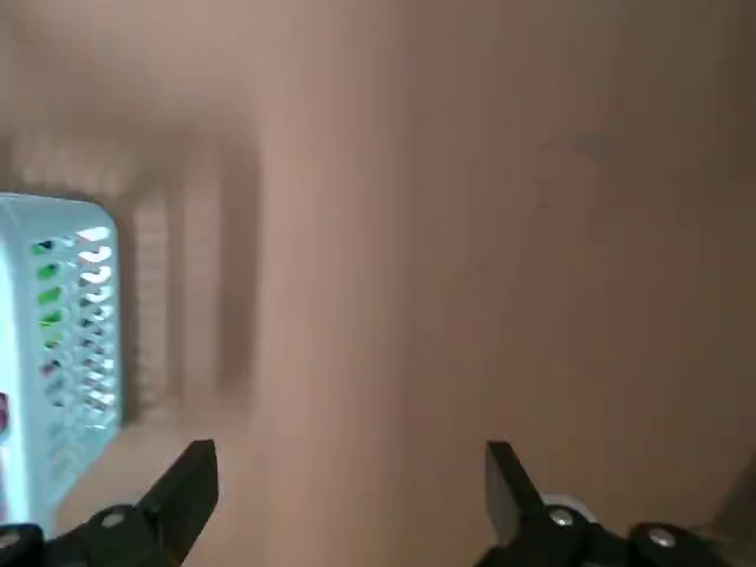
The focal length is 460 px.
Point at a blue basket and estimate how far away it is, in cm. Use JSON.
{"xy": [59, 242], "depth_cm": 35.1}
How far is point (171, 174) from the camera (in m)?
0.440
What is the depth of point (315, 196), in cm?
44.4
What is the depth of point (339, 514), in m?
0.528
